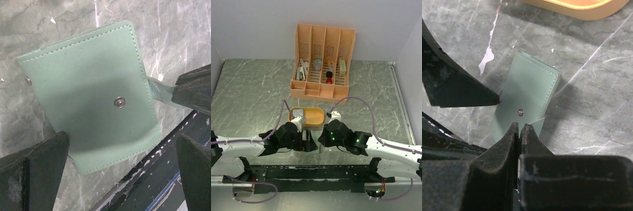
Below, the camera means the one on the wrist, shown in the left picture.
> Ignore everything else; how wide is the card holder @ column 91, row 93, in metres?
roughly 0.077 metres
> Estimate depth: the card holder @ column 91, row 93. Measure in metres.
roughly 0.141 metres
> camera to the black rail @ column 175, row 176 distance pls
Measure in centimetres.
roughly 27.8 centimetres
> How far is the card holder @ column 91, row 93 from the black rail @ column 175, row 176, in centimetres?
roughly 19.4 centimetres
